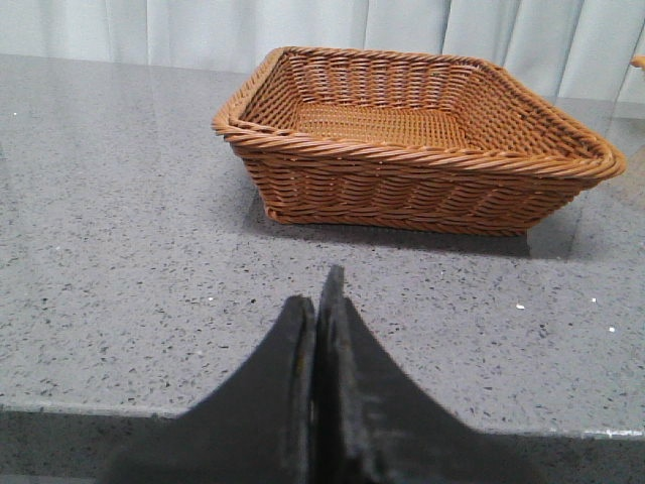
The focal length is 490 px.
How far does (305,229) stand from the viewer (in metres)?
0.316

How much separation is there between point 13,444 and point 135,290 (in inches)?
3.27

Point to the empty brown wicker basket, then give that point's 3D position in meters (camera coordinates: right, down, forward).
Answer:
(412, 152), at (0.048, -0.036, 0.263)

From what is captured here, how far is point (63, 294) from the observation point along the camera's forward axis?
0.787ft

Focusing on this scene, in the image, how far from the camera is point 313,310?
0.120 m

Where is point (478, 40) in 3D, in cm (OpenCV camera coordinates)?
(22.3, -25.8, 71.8)

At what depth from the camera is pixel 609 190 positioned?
41.9 cm

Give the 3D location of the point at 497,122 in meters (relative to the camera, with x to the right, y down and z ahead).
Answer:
(0.155, -0.087, 0.443)

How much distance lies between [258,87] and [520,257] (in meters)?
0.226

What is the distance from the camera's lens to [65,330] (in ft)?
0.716

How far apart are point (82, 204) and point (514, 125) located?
33.5 cm

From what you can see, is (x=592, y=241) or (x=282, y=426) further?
(x=592, y=241)

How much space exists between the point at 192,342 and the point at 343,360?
0.487 ft

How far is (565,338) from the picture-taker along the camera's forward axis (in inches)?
9.40

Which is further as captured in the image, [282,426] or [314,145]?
[314,145]

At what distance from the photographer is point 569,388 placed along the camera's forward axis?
209 millimetres

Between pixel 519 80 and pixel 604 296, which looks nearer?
pixel 604 296

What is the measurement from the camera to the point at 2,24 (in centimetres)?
71.3
